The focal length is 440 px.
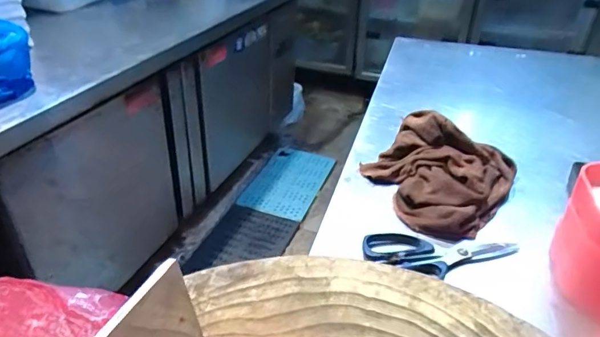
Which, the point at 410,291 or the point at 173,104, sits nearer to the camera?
the point at 410,291

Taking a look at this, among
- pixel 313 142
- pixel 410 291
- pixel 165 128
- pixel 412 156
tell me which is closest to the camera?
pixel 410 291

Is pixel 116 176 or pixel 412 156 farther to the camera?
pixel 116 176

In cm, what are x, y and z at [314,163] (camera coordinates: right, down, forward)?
(6.5, -2.4, 195.3)

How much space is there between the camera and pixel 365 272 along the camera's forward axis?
0.32 metres

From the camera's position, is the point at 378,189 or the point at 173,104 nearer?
the point at 378,189

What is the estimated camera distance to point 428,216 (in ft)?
1.72

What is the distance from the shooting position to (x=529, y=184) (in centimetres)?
62.7

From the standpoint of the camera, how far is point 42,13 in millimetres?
1179

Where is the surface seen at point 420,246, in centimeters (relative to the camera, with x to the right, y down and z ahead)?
(13.5, 8.8, 49.1)

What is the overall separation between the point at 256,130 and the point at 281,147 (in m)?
0.21

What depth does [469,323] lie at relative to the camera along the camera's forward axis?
11.32 inches

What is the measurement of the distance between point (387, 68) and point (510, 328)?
2.510 feet

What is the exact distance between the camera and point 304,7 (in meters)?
2.44

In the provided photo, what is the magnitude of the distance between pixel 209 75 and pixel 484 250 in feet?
4.57

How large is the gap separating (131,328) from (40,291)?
0.495ft

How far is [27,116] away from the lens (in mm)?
785

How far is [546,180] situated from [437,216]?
22.5 cm

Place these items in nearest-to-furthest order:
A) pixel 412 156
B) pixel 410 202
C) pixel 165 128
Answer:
pixel 410 202 → pixel 412 156 → pixel 165 128

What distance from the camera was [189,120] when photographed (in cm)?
132.2

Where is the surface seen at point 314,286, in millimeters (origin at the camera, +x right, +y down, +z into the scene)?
(10, 84, 311)

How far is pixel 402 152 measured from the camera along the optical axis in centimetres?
61.8

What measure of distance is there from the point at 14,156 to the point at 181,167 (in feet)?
1.72
